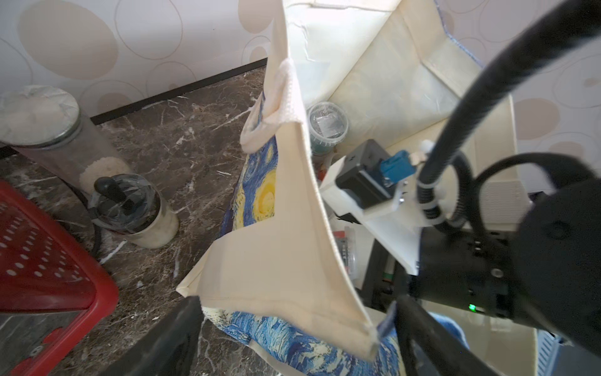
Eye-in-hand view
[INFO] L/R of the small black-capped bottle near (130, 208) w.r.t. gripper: Left
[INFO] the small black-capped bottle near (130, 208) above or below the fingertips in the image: Above
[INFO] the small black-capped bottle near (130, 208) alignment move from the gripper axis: Left: 18.4 cm and down: 3.6 cm
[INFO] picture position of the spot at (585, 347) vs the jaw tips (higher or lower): Lower
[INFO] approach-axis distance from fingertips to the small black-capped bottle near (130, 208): 13.4 cm
